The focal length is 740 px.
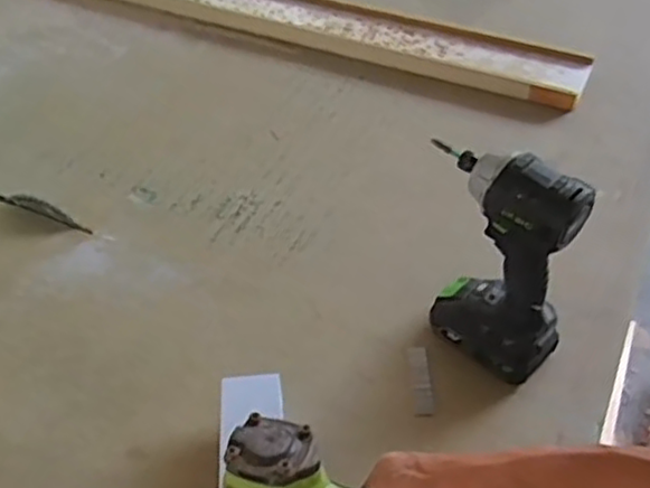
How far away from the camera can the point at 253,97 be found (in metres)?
1.07

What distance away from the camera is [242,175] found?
3.183 ft

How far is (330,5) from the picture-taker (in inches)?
48.21

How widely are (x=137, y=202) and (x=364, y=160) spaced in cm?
29.6

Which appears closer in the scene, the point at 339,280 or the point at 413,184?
the point at 339,280

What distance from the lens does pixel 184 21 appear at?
1214 mm

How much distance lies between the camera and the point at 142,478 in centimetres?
66.7

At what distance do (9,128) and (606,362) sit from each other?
0.82 m

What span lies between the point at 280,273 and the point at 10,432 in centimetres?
32.0

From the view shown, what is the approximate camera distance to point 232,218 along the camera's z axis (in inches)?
35.90

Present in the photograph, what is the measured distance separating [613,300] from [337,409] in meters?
0.35

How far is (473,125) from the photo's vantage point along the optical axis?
105.6cm

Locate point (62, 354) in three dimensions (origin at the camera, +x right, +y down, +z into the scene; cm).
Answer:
(-27.3, 11.5, 77.1)

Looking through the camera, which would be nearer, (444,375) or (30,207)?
(444,375)

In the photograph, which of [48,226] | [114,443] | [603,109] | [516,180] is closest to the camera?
[516,180]

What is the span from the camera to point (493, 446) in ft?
2.30

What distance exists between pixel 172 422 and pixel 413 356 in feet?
0.82

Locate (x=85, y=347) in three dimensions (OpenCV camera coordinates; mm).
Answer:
(-251, 109, 778)

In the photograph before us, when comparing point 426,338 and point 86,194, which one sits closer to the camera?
point 426,338

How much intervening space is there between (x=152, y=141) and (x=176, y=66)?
188mm

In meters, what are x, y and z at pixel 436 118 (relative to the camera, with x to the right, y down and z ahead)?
(0.161, -0.181, 1.065)

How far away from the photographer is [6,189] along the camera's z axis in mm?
945

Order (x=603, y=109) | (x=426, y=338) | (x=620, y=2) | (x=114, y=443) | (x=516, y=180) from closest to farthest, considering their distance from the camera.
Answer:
(x=516, y=180), (x=114, y=443), (x=426, y=338), (x=603, y=109), (x=620, y=2)
